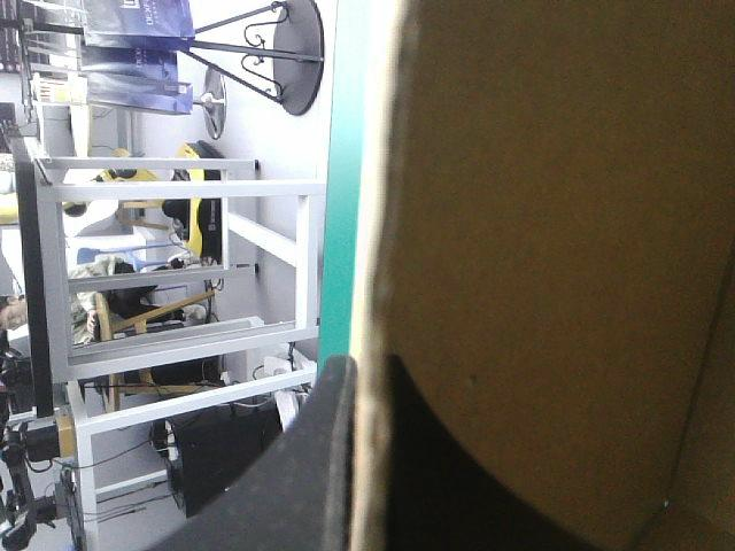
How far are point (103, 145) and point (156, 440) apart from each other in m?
3.525

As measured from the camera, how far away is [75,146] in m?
4.833

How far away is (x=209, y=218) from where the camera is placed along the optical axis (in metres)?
4.790

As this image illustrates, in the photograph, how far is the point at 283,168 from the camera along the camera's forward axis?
3.612 metres

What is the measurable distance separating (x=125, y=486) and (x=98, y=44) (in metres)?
2.362

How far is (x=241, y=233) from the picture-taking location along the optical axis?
13.266 feet

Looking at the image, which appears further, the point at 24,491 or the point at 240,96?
the point at 240,96

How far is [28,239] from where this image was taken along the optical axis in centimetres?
199.8

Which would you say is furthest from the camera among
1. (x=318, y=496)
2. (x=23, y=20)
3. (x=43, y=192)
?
(x=23, y=20)

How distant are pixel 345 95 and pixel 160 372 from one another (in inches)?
166.83

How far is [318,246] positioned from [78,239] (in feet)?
9.785

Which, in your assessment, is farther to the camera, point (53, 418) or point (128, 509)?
point (128, 509)

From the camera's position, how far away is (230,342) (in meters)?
2.754

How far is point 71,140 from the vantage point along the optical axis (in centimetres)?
488.3

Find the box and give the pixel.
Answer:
(551, 230)

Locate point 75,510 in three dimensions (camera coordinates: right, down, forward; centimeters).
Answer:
(-130.0, 118.4, 258.7)

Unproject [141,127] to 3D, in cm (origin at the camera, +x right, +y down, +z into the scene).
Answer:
(-235.6, -127.7, 607.1)

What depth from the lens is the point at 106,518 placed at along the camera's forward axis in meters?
3.152
